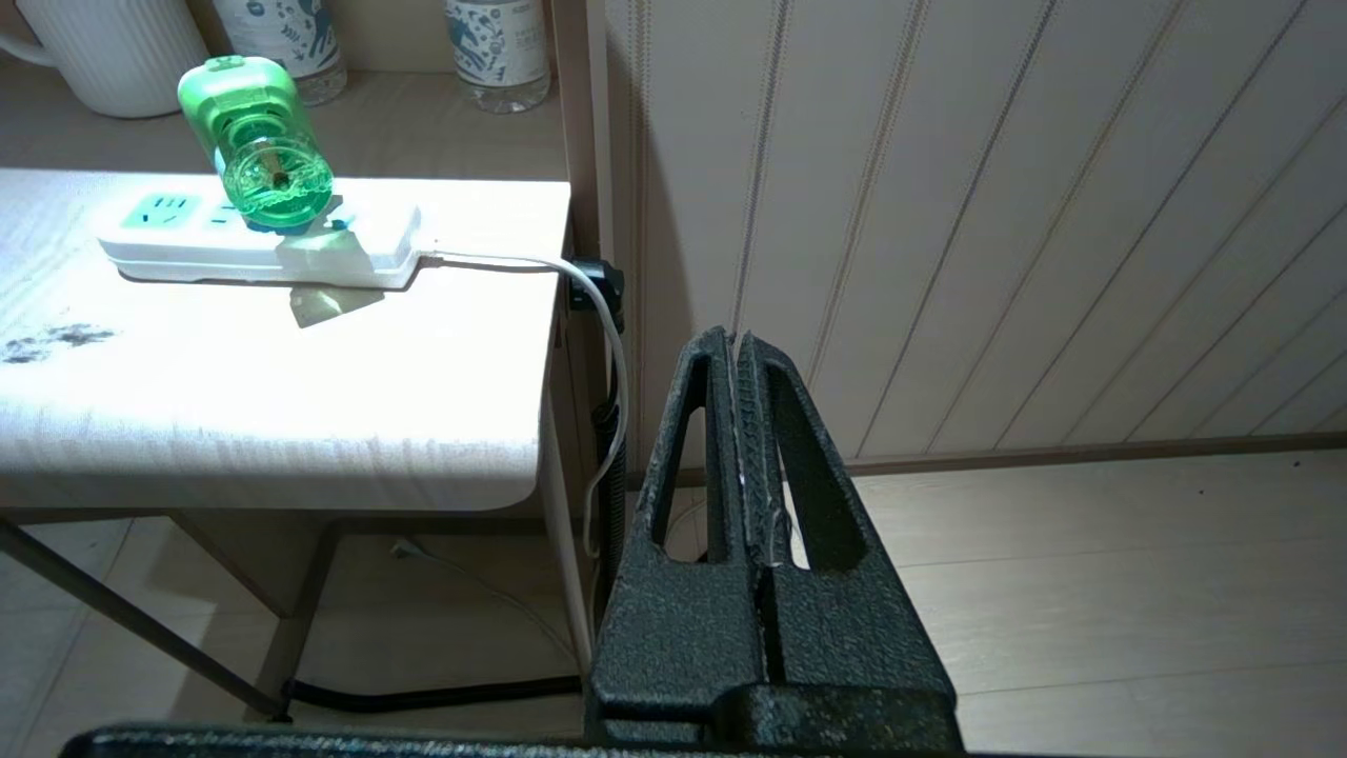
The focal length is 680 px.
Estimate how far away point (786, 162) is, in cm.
73.9
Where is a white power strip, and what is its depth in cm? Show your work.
Location: (175, 235)
Edges: (96, 230), (411, 240)
Size in the image = sqrt((411 - 96)^2 + (240 - 230)^2) = 315 px
True size: about 16.4 cm
Depth = focal length * true size / size in the image = 680 * 16.4 / 315 = 35.4 cm
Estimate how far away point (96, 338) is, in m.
0.331
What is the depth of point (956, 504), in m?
1.244
